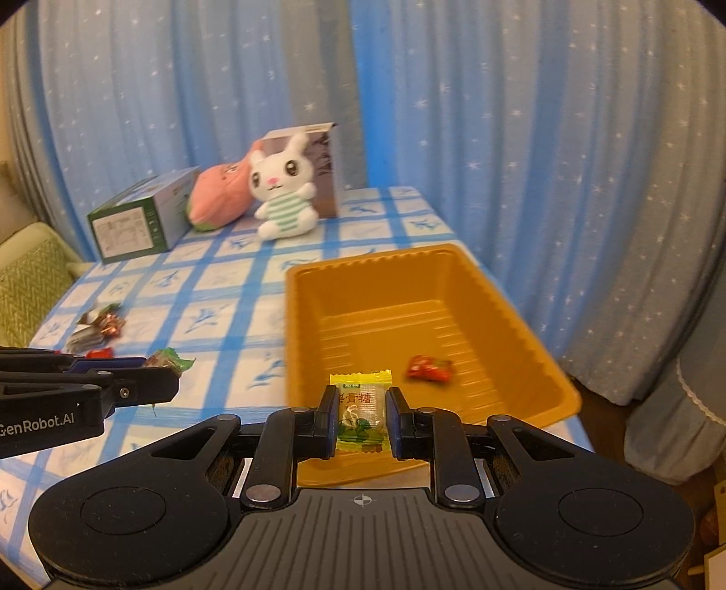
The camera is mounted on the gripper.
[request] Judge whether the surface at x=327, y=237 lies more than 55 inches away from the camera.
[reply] No.
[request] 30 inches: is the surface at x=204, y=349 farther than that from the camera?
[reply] No.
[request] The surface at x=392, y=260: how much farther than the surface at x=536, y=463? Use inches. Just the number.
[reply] 13.4
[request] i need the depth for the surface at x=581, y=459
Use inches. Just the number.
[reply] 2.4
